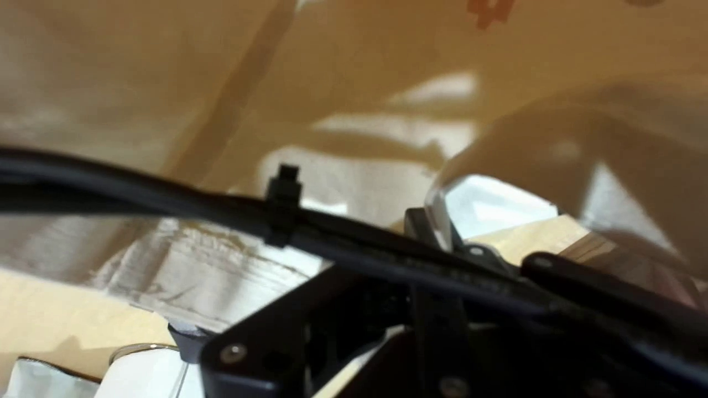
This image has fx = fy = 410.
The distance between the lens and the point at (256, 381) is 8.4 centimetres.
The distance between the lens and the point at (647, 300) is 10.5 centimetres.
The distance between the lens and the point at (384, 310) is 12.3 centimetres.
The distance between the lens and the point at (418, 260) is 10.6 centimetres.
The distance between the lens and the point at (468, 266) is 10.6 centimetres.
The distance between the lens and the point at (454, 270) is 10.4 centimetres.
